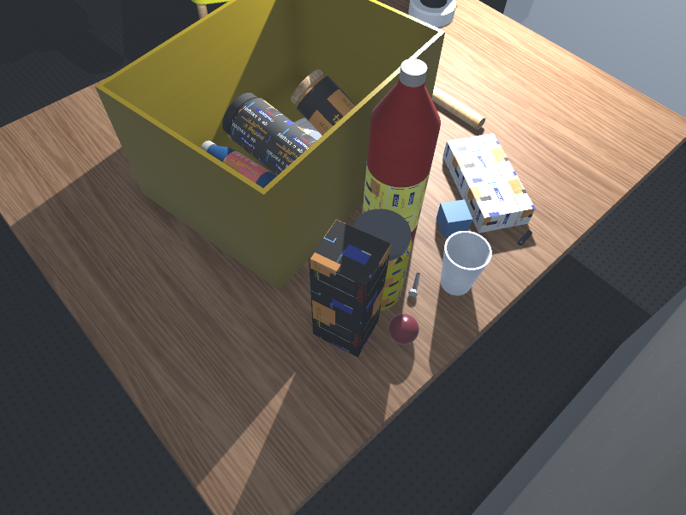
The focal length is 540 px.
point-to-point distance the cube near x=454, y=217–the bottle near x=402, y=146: 0.220 metres.
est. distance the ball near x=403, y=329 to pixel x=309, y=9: 0.579 metres.
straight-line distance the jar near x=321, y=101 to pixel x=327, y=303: 0.382 metres.
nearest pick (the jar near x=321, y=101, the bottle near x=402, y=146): The bottle.
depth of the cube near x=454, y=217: 0.832 metres.
